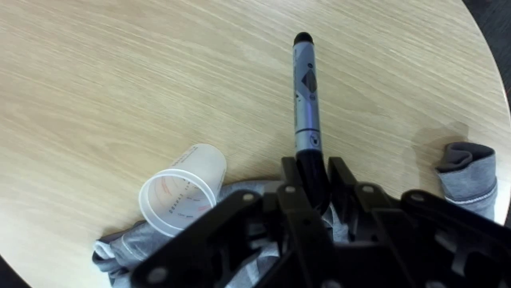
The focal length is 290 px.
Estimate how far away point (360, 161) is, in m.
0.405
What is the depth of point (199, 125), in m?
0.418
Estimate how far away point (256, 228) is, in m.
0.119
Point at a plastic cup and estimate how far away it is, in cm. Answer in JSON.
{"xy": [180, 191], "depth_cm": 42.2}
